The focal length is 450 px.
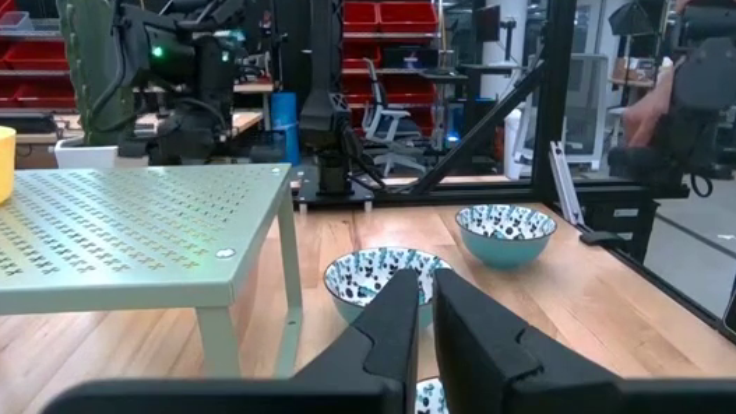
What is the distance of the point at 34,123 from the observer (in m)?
1.995

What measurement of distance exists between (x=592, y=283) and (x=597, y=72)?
10.916ft

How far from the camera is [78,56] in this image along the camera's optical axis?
1.950ft

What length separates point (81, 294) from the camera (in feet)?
0.661

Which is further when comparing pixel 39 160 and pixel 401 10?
pixel 401 10

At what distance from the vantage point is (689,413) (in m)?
0.033

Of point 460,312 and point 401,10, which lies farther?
point 401,10

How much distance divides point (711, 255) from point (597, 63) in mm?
1721

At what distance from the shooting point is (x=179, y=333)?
432 millimetres

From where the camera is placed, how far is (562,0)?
0.712 meters

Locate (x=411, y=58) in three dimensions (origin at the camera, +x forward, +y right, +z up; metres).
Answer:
(4.386, 0.423, 1.440)

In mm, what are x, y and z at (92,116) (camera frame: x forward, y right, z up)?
(609, -362, 119)

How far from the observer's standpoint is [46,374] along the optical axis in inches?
15.00

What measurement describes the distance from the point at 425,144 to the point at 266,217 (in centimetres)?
341.8

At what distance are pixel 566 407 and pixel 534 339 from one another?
0.96 inches

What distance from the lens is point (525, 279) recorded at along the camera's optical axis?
0.517 meters

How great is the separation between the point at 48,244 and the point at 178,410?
0.268 metres

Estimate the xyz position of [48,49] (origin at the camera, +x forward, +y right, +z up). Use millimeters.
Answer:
(3641, -2510, 1234)

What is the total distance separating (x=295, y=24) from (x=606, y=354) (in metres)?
4.223

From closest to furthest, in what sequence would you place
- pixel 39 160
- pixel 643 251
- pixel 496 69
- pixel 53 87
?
pixel 643 251
pixel 39 160
pixel 496 69
pixel 53 87

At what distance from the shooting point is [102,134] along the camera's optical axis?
61.2 centimetres

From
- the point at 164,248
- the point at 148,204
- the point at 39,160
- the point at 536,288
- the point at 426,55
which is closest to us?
the point at 164,248

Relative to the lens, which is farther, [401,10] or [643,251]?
[401,10]
